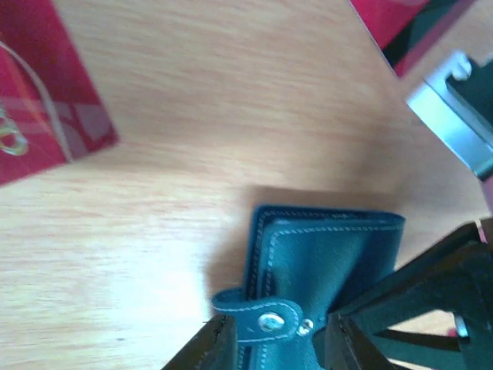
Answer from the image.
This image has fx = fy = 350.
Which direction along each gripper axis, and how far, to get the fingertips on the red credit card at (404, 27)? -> You'd move 5.3 cm to the right, 7.8 cm up and 10.1 cm forward.
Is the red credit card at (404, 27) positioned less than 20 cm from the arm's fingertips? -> yes
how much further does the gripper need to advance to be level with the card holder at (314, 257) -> It's 5.8 cm.
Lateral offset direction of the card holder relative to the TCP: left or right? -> Easy: right.
